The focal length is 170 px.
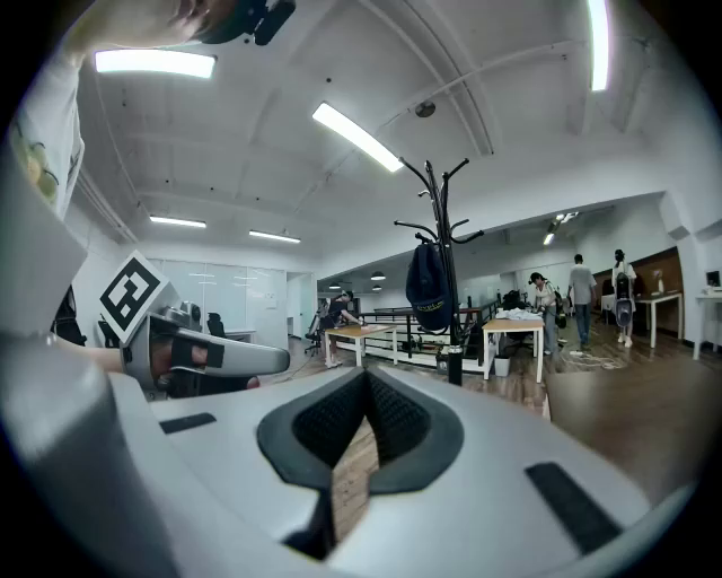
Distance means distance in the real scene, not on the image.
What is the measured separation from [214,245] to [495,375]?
660.4 centimetres

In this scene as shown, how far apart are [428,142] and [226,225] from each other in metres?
5.256

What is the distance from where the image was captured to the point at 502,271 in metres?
3.905

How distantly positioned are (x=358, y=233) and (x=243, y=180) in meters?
2.866

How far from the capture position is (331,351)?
3.090 meters

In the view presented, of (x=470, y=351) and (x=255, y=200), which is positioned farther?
(x=255, y=200)

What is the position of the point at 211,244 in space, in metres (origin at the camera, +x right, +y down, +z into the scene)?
(-4.122, -1.137, 3.618)

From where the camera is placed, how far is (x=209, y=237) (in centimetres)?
358.4

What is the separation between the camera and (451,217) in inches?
103.04

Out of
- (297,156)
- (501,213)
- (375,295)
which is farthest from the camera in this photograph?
(375,295)

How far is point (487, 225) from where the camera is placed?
219.0 centimetres

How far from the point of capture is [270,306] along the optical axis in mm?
4545

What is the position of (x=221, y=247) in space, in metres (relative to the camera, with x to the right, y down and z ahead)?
(-3.899, -1.060, 3.801)

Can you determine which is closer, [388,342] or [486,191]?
[486,191]

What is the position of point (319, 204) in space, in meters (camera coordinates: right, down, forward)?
(-1.046, -1.926, 3.721)

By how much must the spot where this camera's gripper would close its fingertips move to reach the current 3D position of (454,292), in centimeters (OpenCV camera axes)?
(32.0, -3.0, 44.6)

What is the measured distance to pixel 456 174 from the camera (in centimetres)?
240.7

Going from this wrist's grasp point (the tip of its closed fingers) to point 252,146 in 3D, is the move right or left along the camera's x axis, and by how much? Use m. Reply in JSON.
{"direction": "left", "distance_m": 1.811}

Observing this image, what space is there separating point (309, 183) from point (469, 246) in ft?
14.935

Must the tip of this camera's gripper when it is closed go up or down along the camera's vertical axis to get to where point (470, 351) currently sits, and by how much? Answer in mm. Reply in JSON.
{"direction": "down", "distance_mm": 1006}

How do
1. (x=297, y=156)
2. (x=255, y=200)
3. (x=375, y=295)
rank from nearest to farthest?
(x=297, y=156) < (x=255, y=200) < (x=375, y=295)

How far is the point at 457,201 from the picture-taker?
2520mm

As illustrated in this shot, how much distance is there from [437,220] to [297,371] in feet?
11.172

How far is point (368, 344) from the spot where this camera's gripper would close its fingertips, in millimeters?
3899

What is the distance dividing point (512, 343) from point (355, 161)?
4.428 meters

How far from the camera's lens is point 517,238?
3.585m

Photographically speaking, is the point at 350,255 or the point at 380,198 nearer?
the point at 380,198
